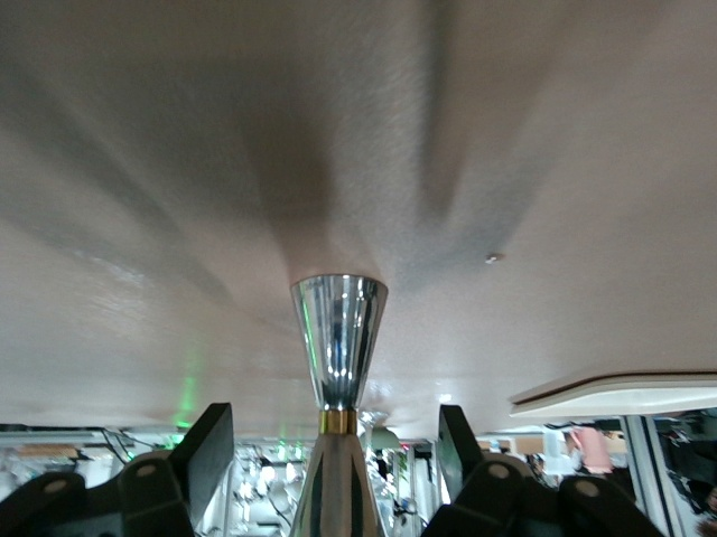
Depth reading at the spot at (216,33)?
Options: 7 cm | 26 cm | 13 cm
7 cm
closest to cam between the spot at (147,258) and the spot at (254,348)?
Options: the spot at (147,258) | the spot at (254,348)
the spot at (147,258)
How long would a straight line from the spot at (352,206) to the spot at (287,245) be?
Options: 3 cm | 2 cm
3 cm
